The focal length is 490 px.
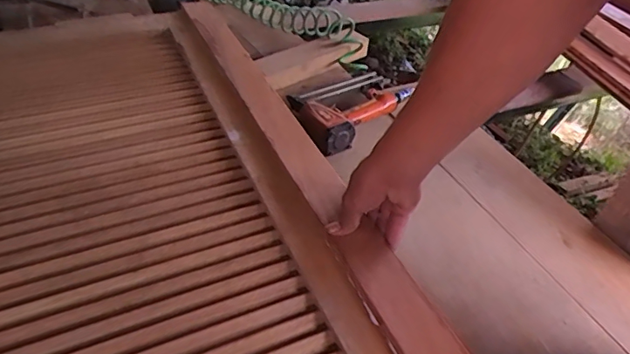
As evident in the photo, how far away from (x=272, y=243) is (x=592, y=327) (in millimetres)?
436

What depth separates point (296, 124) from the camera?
78.7 centimetres

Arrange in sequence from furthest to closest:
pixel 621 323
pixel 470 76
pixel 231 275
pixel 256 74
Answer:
pixel 256 74, pixel 621 323, pixel 231 275, pixel 470 76

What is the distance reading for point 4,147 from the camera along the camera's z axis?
2.306ft

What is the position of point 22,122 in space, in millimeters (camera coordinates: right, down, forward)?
(-452, -84, 749)

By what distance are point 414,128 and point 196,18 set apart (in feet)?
2.50

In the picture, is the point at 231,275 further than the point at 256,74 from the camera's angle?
No

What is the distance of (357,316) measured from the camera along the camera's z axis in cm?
52.9

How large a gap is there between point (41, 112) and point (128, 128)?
0.15 m

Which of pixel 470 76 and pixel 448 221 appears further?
pixel 448 221

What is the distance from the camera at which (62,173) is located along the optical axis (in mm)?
666

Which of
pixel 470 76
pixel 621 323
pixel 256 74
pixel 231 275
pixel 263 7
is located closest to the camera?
pixel 470 76

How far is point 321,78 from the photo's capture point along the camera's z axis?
110.6cm

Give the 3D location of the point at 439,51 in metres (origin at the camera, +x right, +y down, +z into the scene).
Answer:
(0.102, -0.103, 0.400)

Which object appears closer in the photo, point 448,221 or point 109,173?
point 109,173

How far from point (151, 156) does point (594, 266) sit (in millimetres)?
677

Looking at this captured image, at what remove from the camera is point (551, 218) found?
2.646 feet

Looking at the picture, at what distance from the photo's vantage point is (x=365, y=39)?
44.84 inches

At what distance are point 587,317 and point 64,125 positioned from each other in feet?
2.65

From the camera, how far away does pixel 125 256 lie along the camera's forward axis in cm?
56.9

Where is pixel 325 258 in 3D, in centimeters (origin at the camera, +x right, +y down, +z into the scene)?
(1.2, 9.8, 58.2)

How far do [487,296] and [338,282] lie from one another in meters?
0.24

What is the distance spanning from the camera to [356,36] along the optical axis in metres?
1.12
